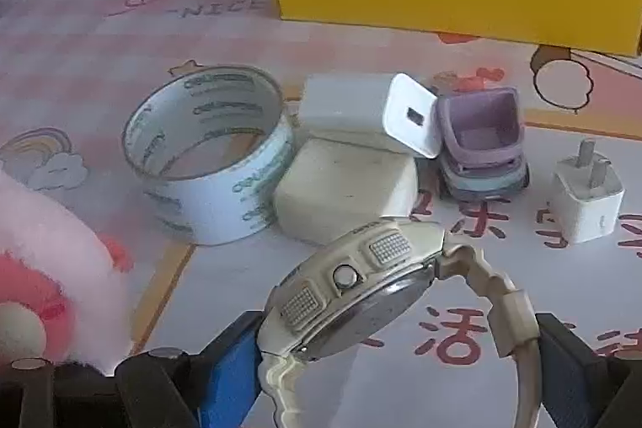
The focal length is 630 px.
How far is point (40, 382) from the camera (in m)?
0.078
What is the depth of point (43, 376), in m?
0.081
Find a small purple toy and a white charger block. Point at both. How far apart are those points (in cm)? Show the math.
Small purple toy: at (484, 141), depth ≈ 27.5 cm
White charger block: at (370, 113), depth ≈ 25.1 cm
Gap across the image ≈ 5.0 cm
Depth gap = 27.5 − 25.1 = 2.4 cm
Total distance = √(gap across the image² + depth gap²) = √(5.0² + 2.4²) = 5.5 cm
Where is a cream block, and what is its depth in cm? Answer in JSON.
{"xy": [345, 193], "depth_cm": 26.6}
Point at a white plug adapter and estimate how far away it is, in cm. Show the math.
Pixel: (589, 189)
Edge pixels: (568, 157), (604, 237)
Span in pixels = √((604 − 568)² + (237 − 157)²) = 88 px
Real span ≈ 3.9 cm
Depth = focal length × real span / span in pixels = 630 × 3.9 / 88 = 27.9 cm
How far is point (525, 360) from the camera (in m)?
0.125
